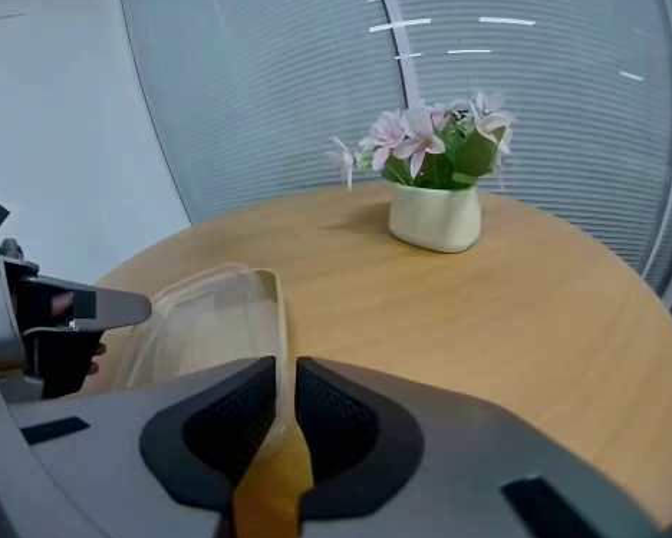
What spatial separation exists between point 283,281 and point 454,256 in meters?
0.213

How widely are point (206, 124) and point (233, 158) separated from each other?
186 mm

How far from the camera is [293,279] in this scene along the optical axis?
0.266 m

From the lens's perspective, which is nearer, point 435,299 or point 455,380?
point 455,380

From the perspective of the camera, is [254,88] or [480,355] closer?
[480,355]

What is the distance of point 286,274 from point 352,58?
0.642 m

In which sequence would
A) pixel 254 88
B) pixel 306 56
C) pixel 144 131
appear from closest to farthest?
pixel 306 56
pixel 254 88
pixel 144 131

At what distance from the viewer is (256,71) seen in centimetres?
50.7

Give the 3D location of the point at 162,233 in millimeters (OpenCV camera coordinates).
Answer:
(-855, -169, 857)

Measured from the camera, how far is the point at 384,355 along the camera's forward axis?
166 mm

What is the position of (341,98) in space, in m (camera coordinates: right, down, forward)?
(0.035, -0.503, 0.539)

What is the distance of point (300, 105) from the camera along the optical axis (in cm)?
56.8

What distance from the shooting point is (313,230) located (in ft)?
1.256

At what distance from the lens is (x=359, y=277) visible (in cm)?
25.3

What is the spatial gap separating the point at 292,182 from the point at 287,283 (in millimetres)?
587

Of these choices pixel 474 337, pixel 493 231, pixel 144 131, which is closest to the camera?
pixel 474 337

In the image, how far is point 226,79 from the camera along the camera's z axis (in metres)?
0.527

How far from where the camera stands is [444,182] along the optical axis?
245mm

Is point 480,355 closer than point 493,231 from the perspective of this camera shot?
Yes

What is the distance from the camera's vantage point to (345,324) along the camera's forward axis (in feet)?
0.643

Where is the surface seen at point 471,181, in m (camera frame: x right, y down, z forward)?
(0.152, -0.091, 0.215)

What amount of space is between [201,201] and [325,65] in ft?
2.582

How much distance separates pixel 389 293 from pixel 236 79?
0.827 metres
